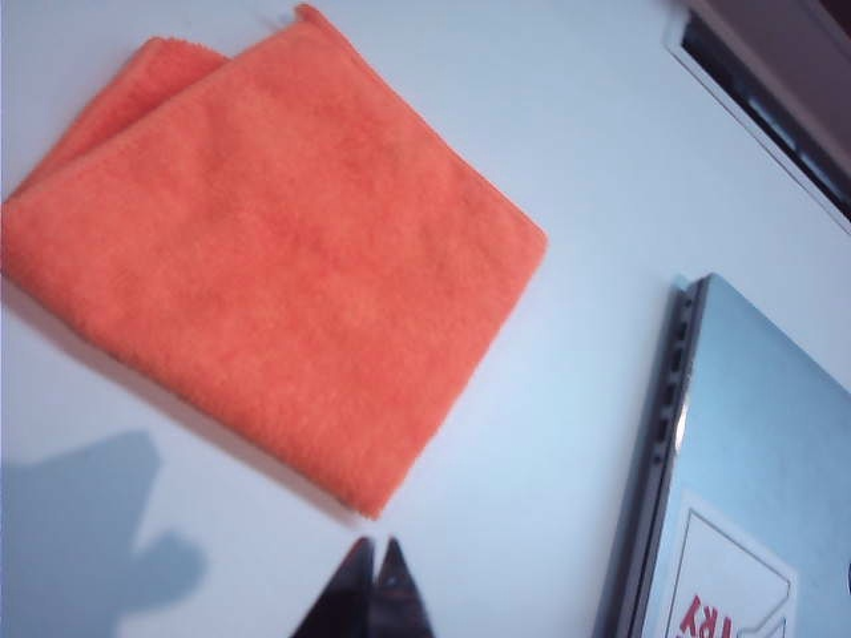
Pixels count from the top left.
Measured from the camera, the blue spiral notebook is 29.6 centimeters away.
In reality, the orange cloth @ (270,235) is 16.6 centimeters wide.
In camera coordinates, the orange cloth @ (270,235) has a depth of 22.0 centimeters.
